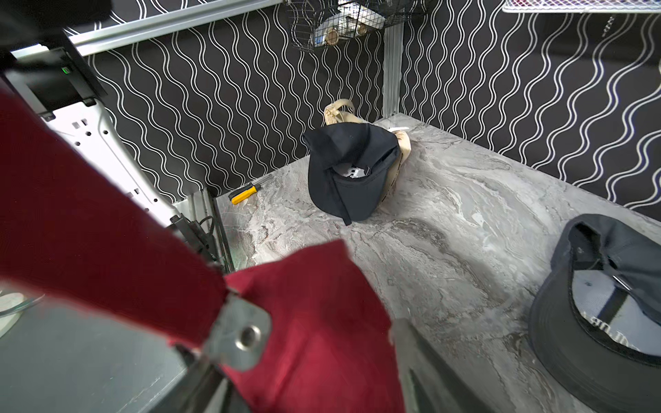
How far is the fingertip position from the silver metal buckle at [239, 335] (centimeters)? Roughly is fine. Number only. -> 3
